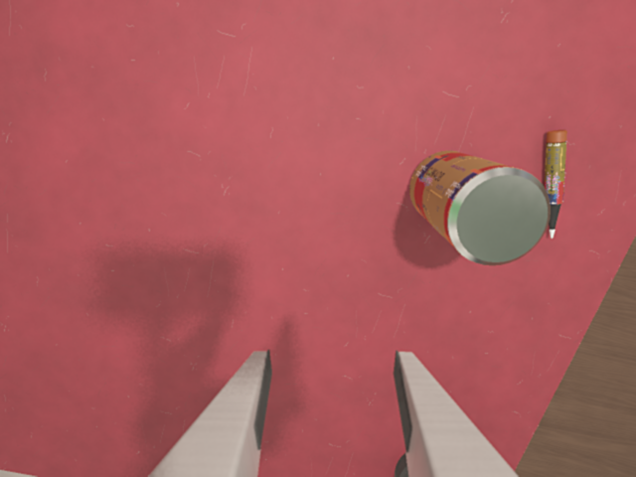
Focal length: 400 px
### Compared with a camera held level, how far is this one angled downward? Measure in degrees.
72

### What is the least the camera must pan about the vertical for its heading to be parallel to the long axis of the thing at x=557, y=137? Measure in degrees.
7

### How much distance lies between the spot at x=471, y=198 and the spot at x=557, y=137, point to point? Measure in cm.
15.7

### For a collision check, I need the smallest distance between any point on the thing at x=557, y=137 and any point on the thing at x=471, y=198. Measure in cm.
5.7

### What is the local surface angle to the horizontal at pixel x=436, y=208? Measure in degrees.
90

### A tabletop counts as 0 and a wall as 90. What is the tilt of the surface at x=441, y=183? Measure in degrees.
90

